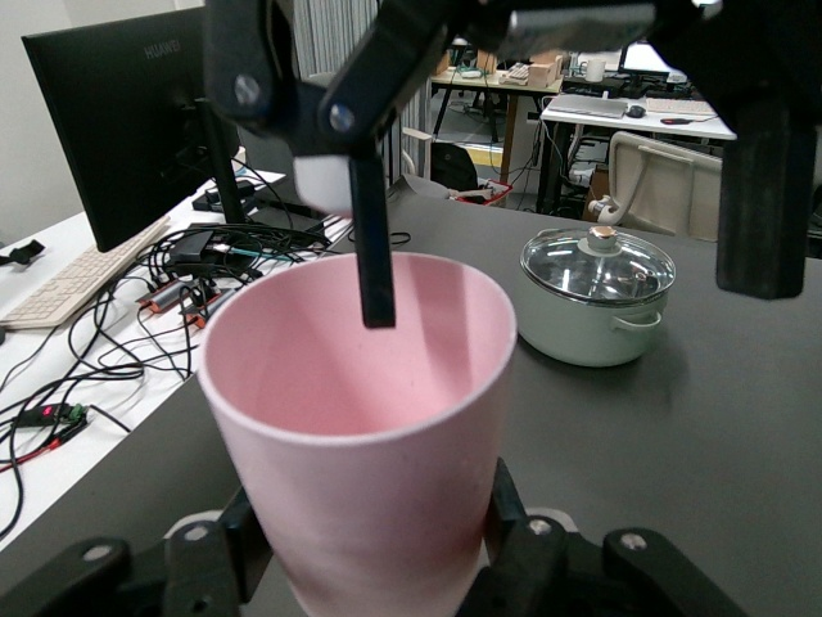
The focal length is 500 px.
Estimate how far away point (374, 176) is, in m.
0.12
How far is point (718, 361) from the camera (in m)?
0.82
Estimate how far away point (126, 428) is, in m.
0.71
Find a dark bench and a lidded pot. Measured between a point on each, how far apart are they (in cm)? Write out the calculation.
Dark bench: at (718, 438), depth ≈ 69.3 cm
Lidded pot: at (595, 296), depth ≈ 72.5 cm
Offset across the image ≈ 25.9 cm
Depth offset = 72.5 - 69.3 = 3.2 cm
Straight-line distance = √(offset across the image² + depth offset²) = √(25.9² + 3.2²) = 26.1 cm
